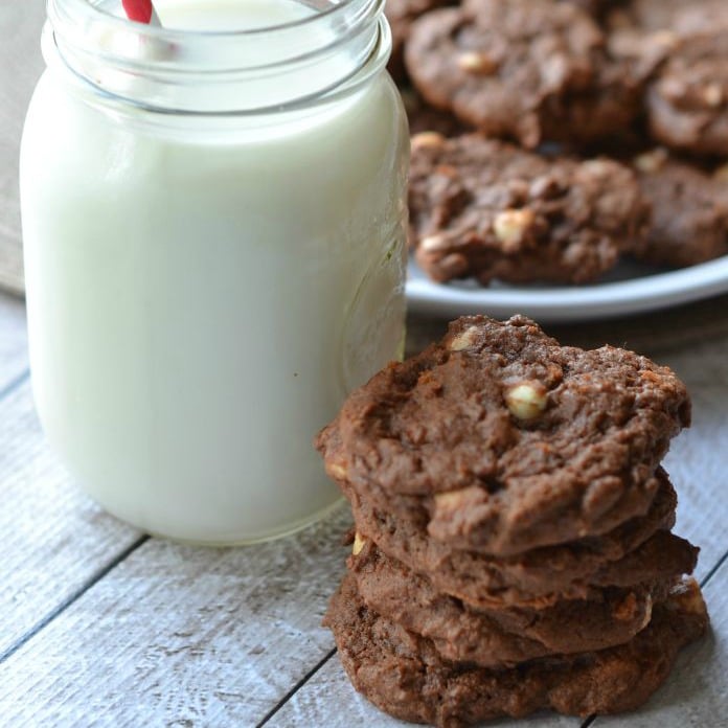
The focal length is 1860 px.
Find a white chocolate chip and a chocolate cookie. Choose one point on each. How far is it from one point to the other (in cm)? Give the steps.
White chocolate chip: pixel (512, 227), depth: about 45.2 cm
Chocolate cookie: pixel (506, 690), depth: about 35.6 cm
Gap across the image: about 9.6 cm
Depth gap = 45.2 - 35.6 = 9.6 cm
Straight-line distance = sqrt(gap across the image^2 + depth gap^2) = sqrt(9.6^2 + 9.6^2) = 13.6 cm
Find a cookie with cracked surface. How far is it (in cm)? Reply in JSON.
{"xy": [508, 435], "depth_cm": 34.0}
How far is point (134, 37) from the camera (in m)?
0.345
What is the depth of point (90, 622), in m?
0.384
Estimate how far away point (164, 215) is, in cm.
34.9
